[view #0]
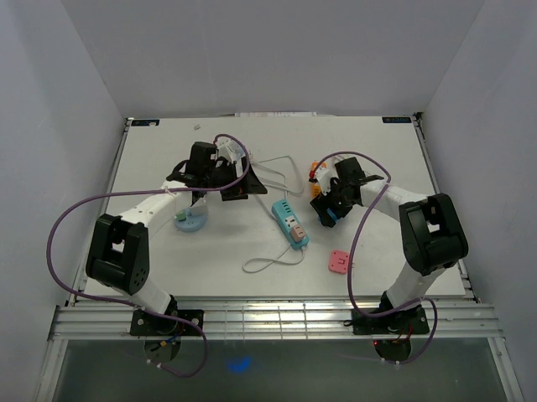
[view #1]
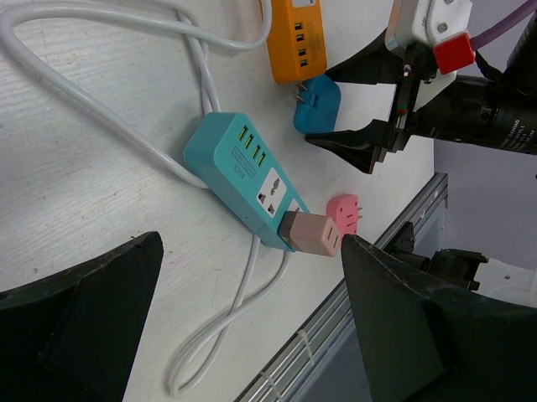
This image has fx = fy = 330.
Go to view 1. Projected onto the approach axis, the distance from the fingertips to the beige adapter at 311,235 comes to 3.1 inches.
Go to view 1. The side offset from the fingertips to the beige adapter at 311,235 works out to 1.8 inches right.
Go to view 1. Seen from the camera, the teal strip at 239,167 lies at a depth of 9.8 inches.
